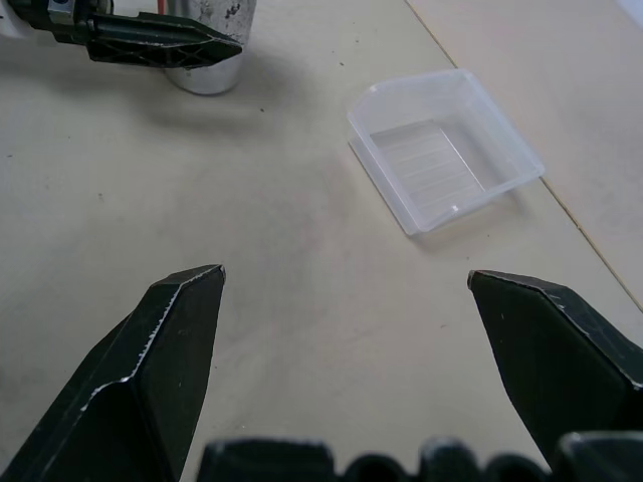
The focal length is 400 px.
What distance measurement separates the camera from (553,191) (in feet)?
1.16

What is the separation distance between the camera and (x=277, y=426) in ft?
0.65

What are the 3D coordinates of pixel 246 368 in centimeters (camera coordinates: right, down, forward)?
(-3.7, 6.7, 20.7)

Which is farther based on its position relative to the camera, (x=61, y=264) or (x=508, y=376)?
(x=61, y=264)

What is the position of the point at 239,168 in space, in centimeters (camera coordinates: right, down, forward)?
(-5.0, -4.7, 26.0)

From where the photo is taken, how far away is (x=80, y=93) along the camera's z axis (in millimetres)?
246

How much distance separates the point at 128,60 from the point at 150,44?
0.02 m

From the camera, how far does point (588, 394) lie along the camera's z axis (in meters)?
0.06

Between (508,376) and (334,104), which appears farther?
(334,104)

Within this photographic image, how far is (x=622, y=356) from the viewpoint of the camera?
2.40 inches

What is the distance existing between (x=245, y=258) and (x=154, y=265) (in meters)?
0.05

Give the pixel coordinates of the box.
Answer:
(402,95)

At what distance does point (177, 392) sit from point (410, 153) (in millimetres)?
282

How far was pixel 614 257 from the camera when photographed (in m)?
0.34

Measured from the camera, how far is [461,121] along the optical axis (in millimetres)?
354

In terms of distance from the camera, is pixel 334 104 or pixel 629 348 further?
pixel 334 104

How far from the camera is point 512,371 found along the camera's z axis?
8.5 centimetres

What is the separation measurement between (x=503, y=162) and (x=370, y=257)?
160 mm
